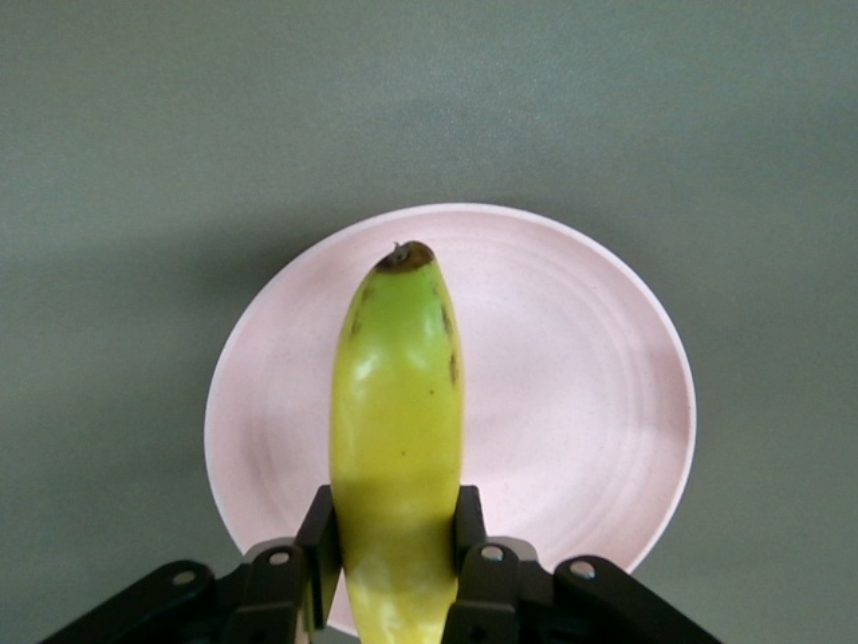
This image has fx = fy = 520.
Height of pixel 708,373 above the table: 0.0 centimetres.
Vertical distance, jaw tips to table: 7.0 centimetres.
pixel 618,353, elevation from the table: 1.5 centimetres.
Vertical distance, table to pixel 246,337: 1.9 centimetres.
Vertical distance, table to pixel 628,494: 1.9 centimetres.
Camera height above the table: 21.3 centimetres.
